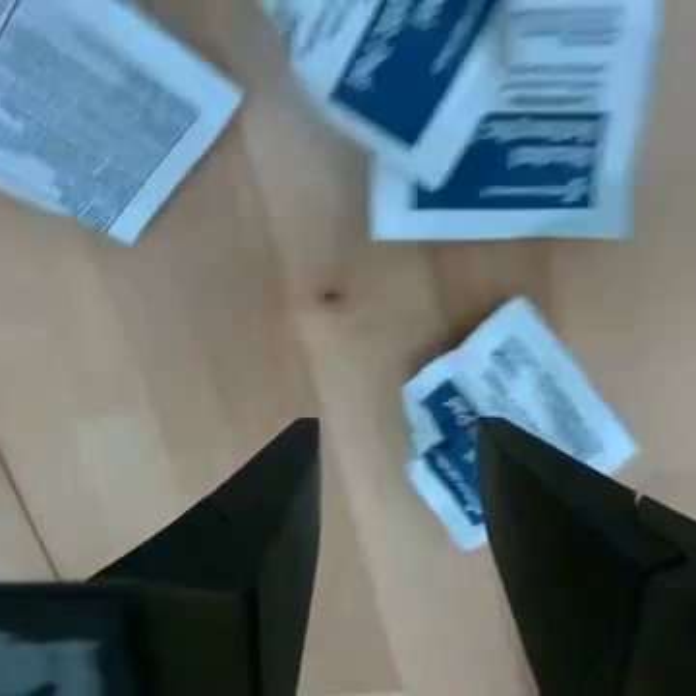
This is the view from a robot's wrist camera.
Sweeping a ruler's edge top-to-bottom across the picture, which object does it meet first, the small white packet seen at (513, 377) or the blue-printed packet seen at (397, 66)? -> The blue-printed packet.
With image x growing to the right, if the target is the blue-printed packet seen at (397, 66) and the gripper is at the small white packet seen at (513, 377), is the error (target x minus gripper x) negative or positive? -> Negative.
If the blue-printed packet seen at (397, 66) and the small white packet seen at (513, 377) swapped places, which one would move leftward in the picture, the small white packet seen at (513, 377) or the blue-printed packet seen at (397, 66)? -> The small white packet.
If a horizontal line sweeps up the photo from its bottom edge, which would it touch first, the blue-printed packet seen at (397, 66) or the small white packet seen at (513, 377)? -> The small white packet.
